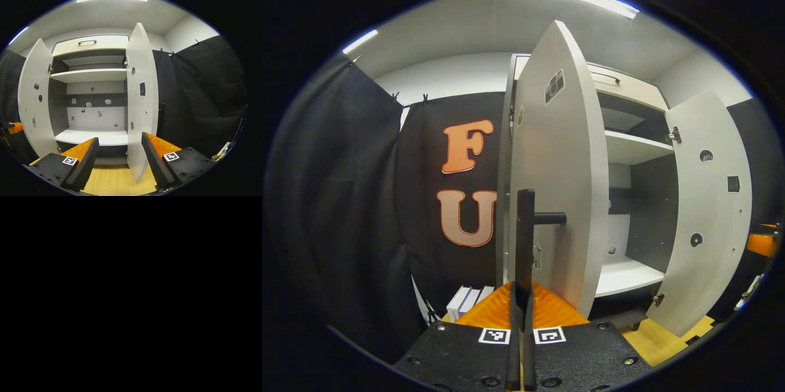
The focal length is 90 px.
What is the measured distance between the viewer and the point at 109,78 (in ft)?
2.093

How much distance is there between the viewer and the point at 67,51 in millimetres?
379

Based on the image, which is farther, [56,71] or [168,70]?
[168,70]

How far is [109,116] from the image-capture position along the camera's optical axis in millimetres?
764

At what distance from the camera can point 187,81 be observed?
1049 mm

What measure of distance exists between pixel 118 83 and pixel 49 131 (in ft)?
2.331

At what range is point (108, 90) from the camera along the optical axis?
77.2 cm

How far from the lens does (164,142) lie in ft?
0.337

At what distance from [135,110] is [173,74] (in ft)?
3.811

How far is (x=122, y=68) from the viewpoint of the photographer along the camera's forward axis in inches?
30.95

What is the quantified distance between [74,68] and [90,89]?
30.4 cm

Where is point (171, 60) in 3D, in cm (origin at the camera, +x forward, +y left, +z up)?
(129.3, -74.1, 74.5)

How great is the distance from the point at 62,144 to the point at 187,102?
1.462 m

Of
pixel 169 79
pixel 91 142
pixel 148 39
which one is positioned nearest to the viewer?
pixel 91 142

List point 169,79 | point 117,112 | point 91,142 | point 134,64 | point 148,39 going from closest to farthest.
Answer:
point 91,142 → point 148,39 → point 134,64 → point 117,112 → point 169,79

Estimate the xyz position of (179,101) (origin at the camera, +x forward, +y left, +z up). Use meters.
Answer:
(1.156, -0.729, -0.047)

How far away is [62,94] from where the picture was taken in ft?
1.860

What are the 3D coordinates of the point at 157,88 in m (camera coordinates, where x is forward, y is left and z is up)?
(0.196, -0.063, 0.026)

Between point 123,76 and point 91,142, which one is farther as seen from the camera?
point 123,76

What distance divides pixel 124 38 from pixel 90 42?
0.794 feet

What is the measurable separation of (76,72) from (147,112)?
45.1 centimetres

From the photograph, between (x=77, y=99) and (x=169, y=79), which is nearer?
(x=77, y=99)

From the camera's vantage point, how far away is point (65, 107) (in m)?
0.623
